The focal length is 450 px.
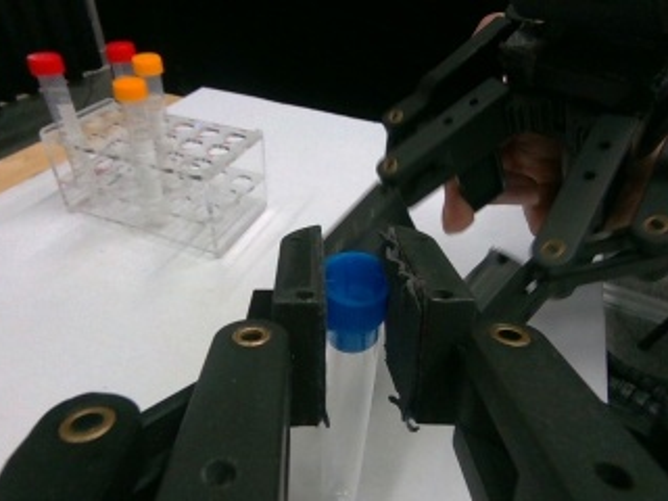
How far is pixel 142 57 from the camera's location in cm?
33.4

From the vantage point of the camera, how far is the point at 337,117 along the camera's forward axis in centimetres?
55.7

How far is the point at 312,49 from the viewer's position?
967mm

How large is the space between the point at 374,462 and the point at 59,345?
0.201 metres

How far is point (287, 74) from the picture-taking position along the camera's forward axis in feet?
3.389

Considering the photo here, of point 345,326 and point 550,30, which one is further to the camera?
point 550,30

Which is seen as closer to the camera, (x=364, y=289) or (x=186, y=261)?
(x=364, y=289)

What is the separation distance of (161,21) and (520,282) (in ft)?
4.310

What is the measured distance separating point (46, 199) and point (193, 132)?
6.22 inches

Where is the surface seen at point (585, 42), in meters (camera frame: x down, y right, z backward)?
(-0.062, 0.075, -0.139)

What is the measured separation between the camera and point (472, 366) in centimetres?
6.8

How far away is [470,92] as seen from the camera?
15.9cm

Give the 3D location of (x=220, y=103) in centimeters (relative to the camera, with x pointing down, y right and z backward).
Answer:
(-19.1, -14.8, -58.2)

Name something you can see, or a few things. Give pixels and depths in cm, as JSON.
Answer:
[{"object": "tube", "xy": [349, 385], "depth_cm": 10.8}]

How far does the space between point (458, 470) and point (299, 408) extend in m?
0.181

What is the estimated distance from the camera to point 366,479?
0.726 ft

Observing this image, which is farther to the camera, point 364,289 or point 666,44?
point 666,44

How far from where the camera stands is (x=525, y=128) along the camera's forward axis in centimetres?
16.4
